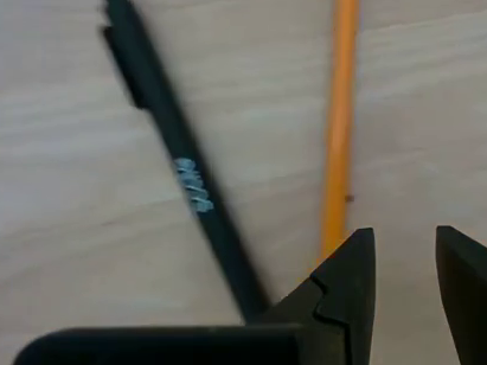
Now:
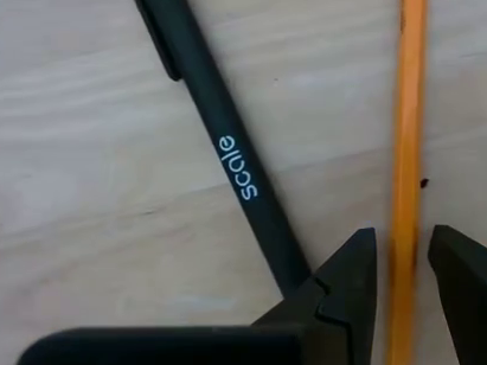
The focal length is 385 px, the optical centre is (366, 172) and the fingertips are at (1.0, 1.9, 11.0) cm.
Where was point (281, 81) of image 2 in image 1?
[229, 114]
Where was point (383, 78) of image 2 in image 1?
[315, 114]
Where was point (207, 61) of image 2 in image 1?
[167, 94]
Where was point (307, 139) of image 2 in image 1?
[251, 162]
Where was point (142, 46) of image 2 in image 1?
[105, 79]
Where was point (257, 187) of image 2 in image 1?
[212, 202]
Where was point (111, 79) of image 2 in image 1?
[78, 106]
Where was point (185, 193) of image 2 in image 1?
[142, 206]
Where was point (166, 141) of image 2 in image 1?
[126, 161]
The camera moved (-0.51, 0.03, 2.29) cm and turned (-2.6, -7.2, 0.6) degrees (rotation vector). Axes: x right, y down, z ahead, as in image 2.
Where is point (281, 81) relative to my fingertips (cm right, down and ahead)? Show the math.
Match in image 1: (229, 114)
Lens distortion: small
With the camera's turn undone = (229, 114) rotated by (2.6, 7.2, -0.6) degrees = (280, 100)
Disparity in y = 100 - 81 = 19 px
Pixels from centre = 100 - 172 = -72 px
Depth = (focal length · move down - pixels from centre · move ahead) / disparity = (385 · 0.03 - (-72) · 2.29) / 19 = (11.55 - (-164.88)) / 19 = 176.43 / 19 = 9.3 cm
Right of the camera = (x - centre x) · depth / focal length = (281 - 366) · 9.3 / 385 = -2.1 cm
Down from the camera = (y - centre y) · depth / focal length = (81 - 172) · 9.3 / 385 = -2.2 cm
Offset = (right, down, depth) - fingertips = (-2.1, -2.2, 9.3) - (1.0, 1.9, 11.0) = (-3.1, -4.1, -1.7) cm
Would the fingertips close on that exact spot? no
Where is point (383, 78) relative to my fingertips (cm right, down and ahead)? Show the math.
Match in image 1: (315, 114)
Lens distortion: small
With the camera's turn undone = (315, 114) rotated by (2.6, 7.2, -0.6) degrees = (363, 97)
Disparity in x = 363 - 383 = -20 px
Pixels from centre = 363 - 366 = -3 px
Depth = (focal length · move right - pixels from centre · move ahead) / disparity = (385 · (-0.51) - (-3) · 2.29) / (-20) = (-196.35 - (-6.87)) / (-20) = -189.48 / (-20) = 9.5 cm
Right of the camera = (x - centre x) · depth / focal length = (383 - 366) · 9.5 / 385 = 0.4 cm
Down from the camera = (y - centre y) · depth / focal length = (78 - 172) · 9.5 / 385 = -2.3 cm
Offset = (right, down, depth) - fingertips = (0.4, -2.3, 9.5) - (1.0, 1.9, 11.0) = (-0.6, -4.2, -1.5) cm
Would the fingertips close on that exact spot? no
